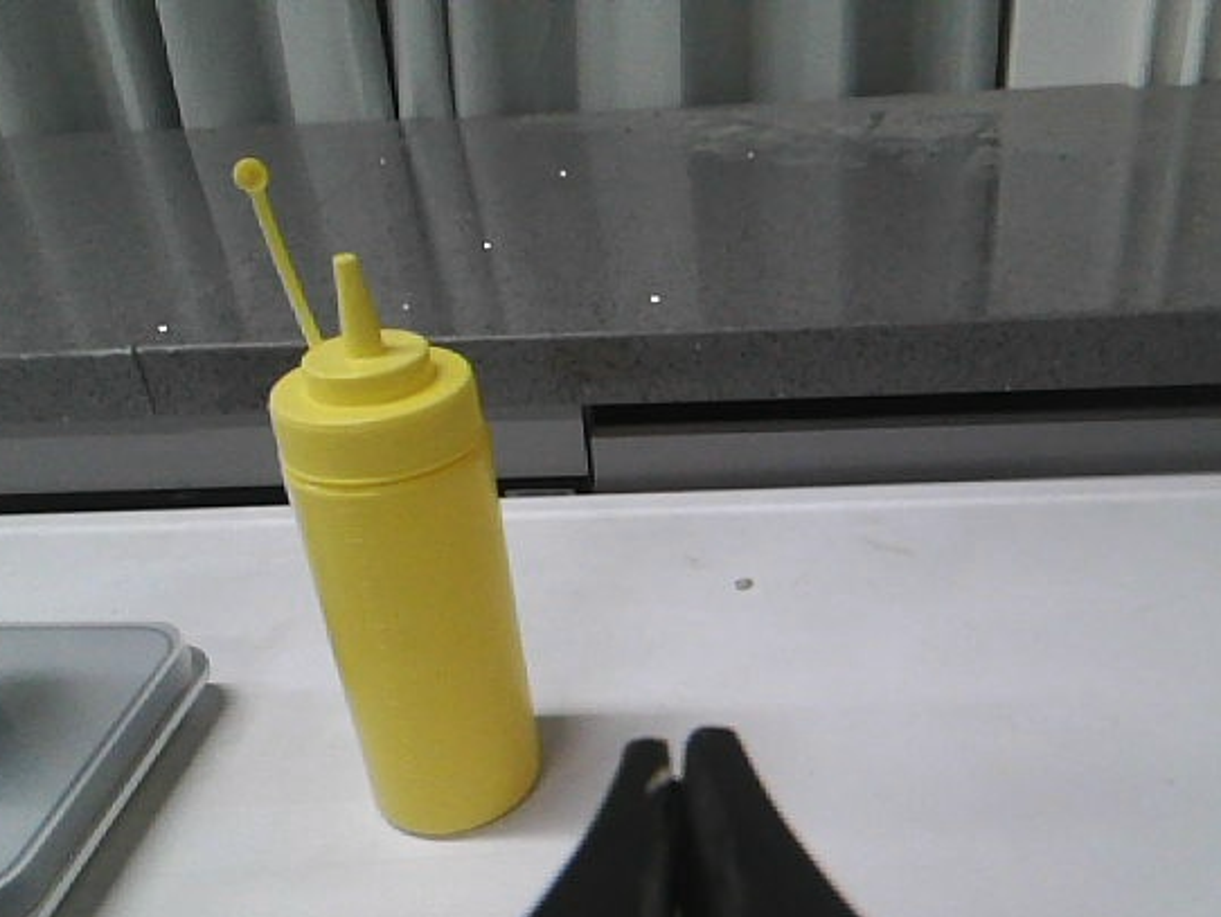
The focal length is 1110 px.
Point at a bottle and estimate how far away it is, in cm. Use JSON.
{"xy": [384, 444], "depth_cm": 31.7}
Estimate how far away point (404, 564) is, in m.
0.335
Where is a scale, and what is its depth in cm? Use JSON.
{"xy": [97, 697], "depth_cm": 41.8}
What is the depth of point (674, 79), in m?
1.089
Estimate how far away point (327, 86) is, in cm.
109.7
